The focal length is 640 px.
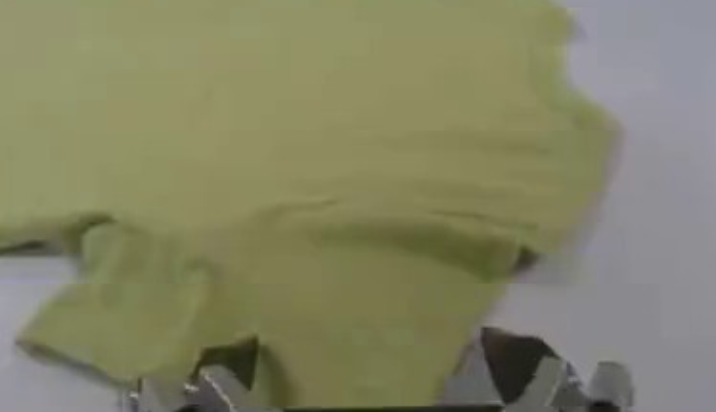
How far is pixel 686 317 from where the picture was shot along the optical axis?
0.243 m

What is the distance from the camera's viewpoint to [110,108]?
0.384m

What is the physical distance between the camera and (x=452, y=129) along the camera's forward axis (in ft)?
1.157

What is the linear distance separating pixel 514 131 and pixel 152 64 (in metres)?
0.245

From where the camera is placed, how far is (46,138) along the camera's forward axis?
1.178 ft

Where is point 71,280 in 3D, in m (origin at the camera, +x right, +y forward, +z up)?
(-0.122, 0.270, -0.032)

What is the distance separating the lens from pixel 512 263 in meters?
0.264

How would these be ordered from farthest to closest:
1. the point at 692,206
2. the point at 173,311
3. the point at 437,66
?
the point at 437,66 → the point at 692,206 → the point at 173,311

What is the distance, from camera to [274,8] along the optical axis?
0.500 meters

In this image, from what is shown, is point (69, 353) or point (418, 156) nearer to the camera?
point (69, 353)

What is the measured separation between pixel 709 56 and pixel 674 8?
0.265 feet

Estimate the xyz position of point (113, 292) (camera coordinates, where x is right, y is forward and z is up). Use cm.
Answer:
(-10.0, 25.8, -3.5)

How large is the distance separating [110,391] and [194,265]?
6.2cm

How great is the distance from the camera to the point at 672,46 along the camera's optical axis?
0.428m

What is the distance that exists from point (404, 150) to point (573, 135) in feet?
0.304

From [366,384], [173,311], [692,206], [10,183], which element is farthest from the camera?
[10,183]

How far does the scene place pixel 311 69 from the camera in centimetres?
41.5

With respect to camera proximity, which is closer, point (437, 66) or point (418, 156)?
point (418, 156)

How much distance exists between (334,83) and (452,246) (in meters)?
0.167

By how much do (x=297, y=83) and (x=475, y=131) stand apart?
120 millimetres

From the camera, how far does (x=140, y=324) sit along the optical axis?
9.58 inches

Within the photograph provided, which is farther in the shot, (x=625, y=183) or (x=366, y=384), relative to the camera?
(x=625, y=183)

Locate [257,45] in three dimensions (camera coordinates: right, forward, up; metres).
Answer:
(-0.070, 0.447, 0.112)
